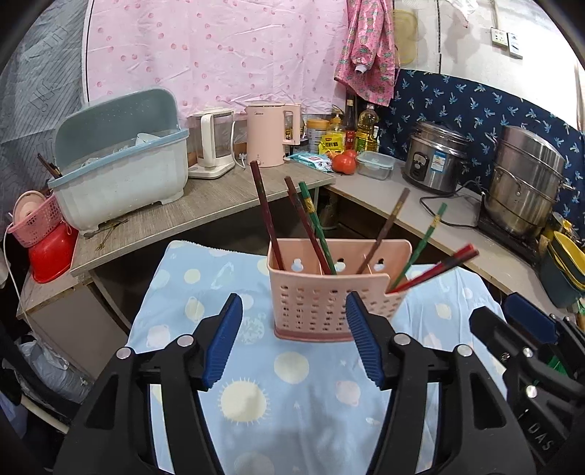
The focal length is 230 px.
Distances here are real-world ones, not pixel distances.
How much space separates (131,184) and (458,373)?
605 millimetres

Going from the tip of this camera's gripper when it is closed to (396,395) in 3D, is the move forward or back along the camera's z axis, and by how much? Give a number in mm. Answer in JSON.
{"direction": "back", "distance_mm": 82}

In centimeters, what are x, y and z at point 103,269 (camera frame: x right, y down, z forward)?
(-49.8, 8.4, 43.1)

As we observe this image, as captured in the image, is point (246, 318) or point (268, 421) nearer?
point (268, 421)

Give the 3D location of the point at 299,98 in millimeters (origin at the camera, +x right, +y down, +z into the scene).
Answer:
(30, -657, 917)

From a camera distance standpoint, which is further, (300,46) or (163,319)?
(300,46)

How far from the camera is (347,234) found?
36.01 inches

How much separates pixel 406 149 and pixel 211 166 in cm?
98.9

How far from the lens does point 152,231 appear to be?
1.421 ft

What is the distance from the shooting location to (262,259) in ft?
1.427

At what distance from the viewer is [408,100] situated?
0.871m

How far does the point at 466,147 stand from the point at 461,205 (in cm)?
23.5

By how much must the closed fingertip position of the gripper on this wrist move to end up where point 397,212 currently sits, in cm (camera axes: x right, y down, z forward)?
(13.1, -6.6, 13.0)

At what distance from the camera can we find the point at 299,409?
226 mm

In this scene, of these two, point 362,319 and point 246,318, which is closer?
point 362,319

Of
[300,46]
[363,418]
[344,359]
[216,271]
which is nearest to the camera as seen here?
[363,418]

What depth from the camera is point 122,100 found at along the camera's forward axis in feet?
1.294

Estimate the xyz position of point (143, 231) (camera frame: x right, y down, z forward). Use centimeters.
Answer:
(-34.0, -1.3, 43.3)

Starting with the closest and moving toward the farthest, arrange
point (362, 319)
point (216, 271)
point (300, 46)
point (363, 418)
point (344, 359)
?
point (362, 319), point (363, 418), point (344, 359), point (216, 271), point (300, 46)

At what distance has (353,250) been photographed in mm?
291

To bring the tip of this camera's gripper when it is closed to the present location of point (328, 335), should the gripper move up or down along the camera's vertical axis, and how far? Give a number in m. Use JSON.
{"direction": "down", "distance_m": 0.110}

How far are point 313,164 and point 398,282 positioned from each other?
2.045ft

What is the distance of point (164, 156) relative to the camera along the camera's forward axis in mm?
450

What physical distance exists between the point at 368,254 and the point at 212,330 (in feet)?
0.779

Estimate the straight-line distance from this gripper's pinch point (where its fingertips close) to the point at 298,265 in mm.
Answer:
178

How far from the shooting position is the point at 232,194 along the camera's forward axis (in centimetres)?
58.9

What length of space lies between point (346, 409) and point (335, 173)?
769 mm
